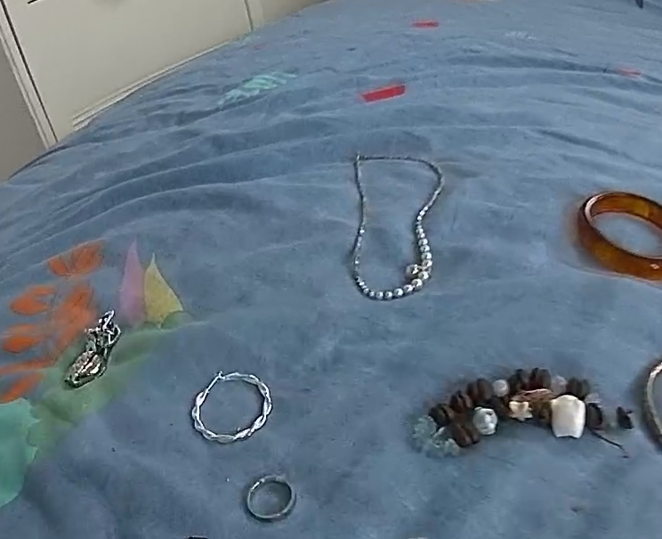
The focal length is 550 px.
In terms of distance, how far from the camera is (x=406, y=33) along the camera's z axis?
76.7cm

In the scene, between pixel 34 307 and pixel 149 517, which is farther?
pixel 34 307

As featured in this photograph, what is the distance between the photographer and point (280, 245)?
339 millimetres

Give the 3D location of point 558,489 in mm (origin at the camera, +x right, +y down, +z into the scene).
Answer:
(88, 79, 185)

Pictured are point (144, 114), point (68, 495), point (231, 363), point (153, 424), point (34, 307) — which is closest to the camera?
point (68, 495)

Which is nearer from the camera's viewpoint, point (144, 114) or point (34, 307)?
point (34, 307)

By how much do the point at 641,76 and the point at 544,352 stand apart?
51.2 centimetres

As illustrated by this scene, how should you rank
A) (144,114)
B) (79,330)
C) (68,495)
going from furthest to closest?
(144,114), (79,330), (68,495)

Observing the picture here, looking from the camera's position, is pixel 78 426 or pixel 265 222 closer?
pixel 78 426

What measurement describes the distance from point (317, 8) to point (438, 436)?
1164mm

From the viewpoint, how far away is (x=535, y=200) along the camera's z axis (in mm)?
337

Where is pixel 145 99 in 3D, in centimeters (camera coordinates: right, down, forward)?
(-25.9, -25.8, 74.2)

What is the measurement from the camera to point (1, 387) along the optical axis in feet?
0.983

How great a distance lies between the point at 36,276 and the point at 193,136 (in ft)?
0.715

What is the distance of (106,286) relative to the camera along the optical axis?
1.154ft

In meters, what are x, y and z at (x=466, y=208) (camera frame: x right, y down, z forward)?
(0.084, -0.041, 0.339)

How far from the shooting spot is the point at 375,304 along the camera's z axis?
0.935 ft

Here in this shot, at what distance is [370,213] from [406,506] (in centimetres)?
20.2

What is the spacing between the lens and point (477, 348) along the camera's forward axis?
24.7cm

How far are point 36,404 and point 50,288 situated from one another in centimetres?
11.5

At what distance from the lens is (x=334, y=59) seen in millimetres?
686

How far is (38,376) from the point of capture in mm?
299

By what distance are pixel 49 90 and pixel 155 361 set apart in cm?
103.9
